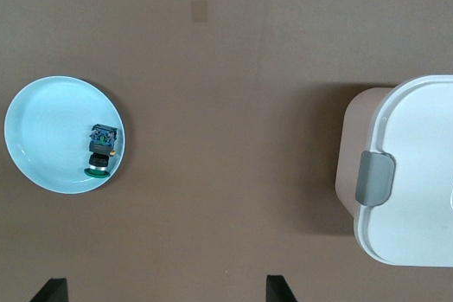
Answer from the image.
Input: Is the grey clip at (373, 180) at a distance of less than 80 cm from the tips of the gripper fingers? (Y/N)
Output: Y
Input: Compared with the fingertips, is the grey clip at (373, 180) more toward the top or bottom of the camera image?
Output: top
